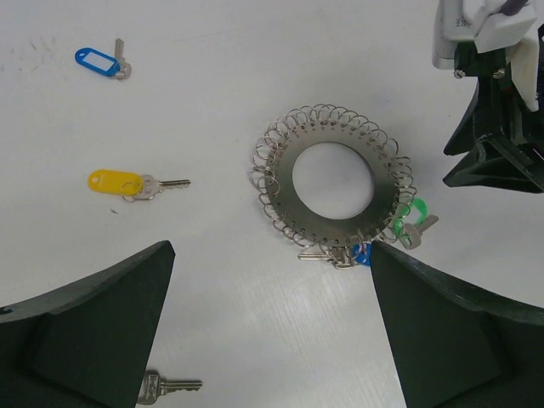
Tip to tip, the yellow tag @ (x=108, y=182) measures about 1.9 in.
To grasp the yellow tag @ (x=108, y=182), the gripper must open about 0.8 in.
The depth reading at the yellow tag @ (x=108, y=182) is 11.9 in.
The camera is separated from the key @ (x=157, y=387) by 10.2 in.
